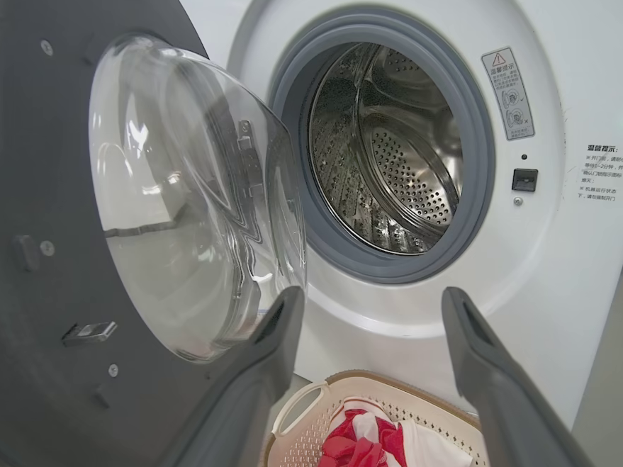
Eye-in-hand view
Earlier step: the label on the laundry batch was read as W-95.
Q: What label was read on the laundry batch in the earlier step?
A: The laundry batch label was read as W-95.
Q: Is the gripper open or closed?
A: Open
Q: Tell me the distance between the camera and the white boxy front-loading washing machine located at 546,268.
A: 12.7in.
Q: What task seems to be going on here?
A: Doing laundry
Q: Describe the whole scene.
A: A white front-loading machine stands with its round door swung open to the left, showing an empty-looking metal drum. Below it is a cream perforated basket holding red and white fabric. Two dark gripper fingers reach in from the bottom of the view.
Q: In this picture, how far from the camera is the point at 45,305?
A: 7.0in.
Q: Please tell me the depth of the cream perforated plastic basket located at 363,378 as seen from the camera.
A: 21.9in.
